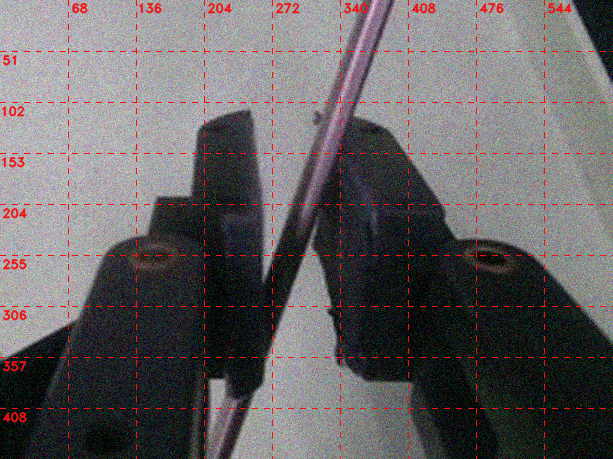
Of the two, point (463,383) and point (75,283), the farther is point (75,283).
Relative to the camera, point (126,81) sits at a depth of 169 mm.
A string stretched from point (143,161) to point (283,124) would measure 39 mm.
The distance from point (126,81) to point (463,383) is 129 mm.
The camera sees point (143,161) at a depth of 165 mm.
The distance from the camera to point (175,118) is 167 mm.
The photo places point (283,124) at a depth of 165 mm.
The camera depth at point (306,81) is 167 mm.
